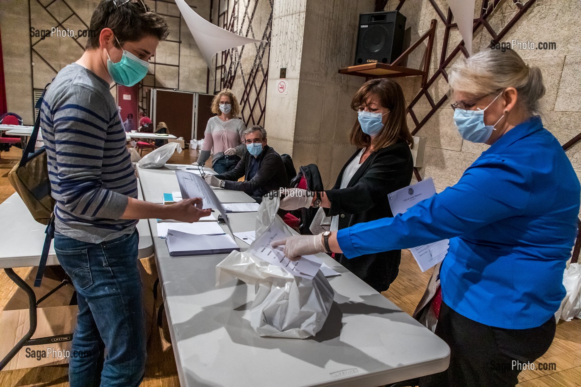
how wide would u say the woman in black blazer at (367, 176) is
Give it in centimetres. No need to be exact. 51 cm
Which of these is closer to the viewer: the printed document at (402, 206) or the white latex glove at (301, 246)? the white latex glove
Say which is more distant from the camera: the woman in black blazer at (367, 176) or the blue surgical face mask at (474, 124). the woman in black blazer
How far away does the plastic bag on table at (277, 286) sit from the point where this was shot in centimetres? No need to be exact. 114 cm
